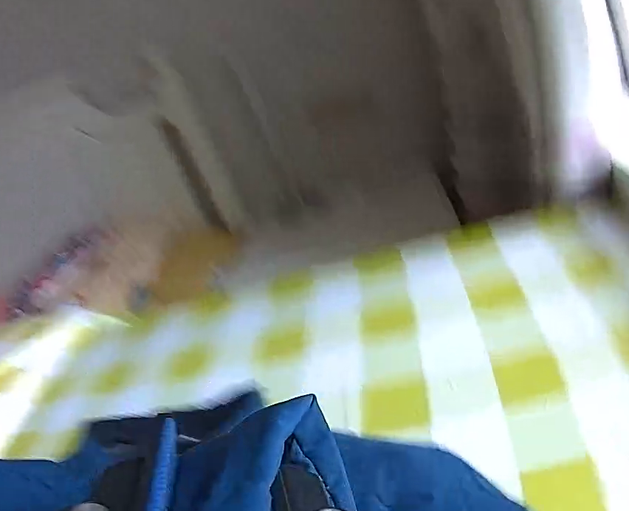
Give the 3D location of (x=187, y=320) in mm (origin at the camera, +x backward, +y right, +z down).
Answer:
(-552, -156, 80)

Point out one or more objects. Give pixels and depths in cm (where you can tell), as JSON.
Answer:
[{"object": "bed", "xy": [502, 348], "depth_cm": 33.8}, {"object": "blue padded jacket", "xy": [415, 480]}, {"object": "blue zipper", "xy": [159, 495], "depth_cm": 7.8}]

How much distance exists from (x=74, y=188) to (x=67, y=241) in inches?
6.54

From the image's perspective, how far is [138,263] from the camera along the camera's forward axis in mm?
1123

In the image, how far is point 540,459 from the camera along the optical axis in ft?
0.801

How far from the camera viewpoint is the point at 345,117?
1.105 m

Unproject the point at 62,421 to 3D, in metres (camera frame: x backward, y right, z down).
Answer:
(-0.452, -0.289, 0.190)

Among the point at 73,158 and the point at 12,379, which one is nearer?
the point at 12,379

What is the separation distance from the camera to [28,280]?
1.122 meters

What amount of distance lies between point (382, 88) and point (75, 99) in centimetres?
81.7

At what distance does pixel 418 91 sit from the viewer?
105.4cm

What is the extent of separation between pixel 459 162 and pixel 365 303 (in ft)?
1.727

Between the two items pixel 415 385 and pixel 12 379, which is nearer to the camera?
pixel 415 385

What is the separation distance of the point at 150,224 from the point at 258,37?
0.615 m

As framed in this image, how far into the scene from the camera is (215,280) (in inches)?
40.52

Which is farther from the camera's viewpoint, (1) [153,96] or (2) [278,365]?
(1) [153,96]

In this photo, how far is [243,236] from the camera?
115.9 cm

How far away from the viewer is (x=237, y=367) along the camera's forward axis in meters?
0.436
